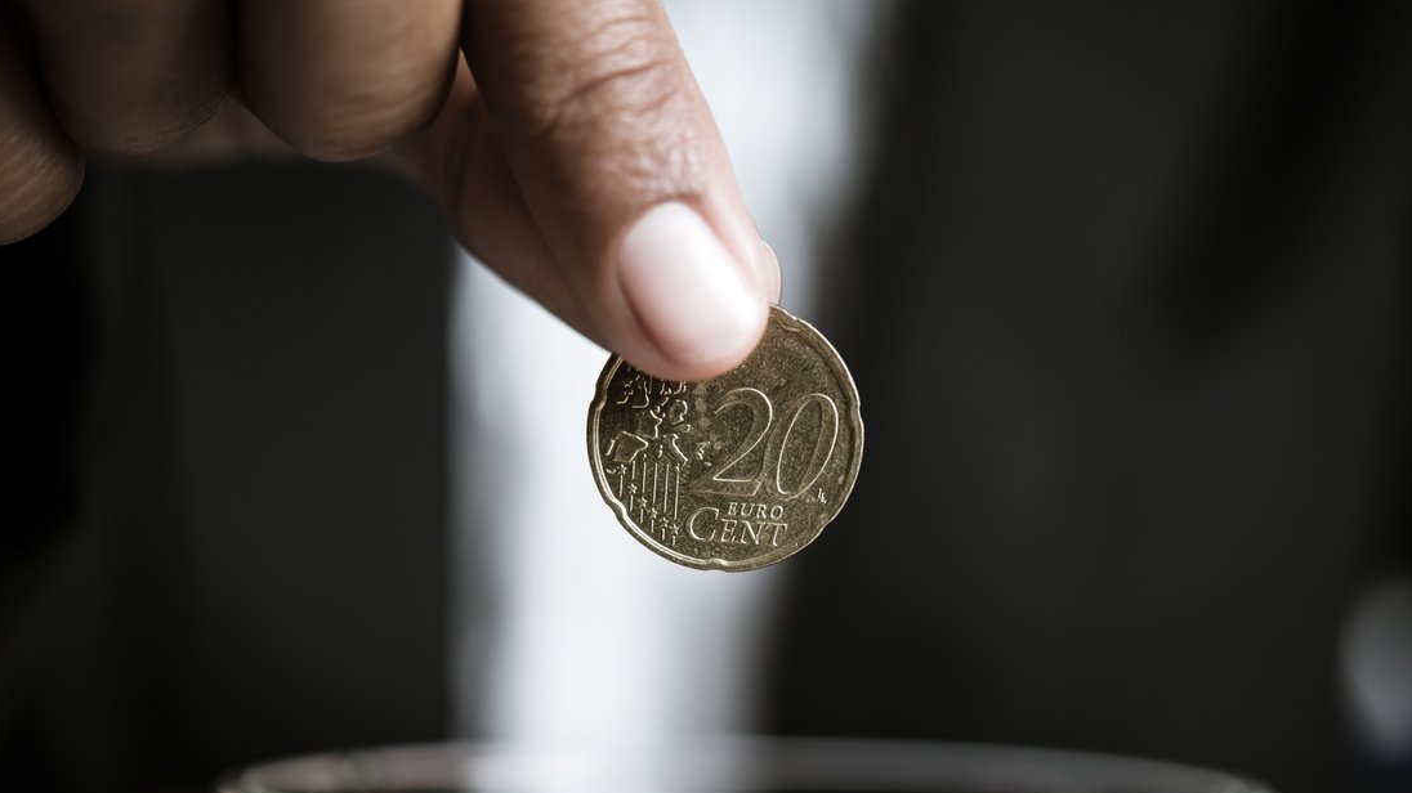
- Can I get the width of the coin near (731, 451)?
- From the image, the width of the coin near (731, 451) is estimated at 20 mm.
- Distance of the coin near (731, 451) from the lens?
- The z-distance from the camera to the coin near (731, 451) is 157 mm.
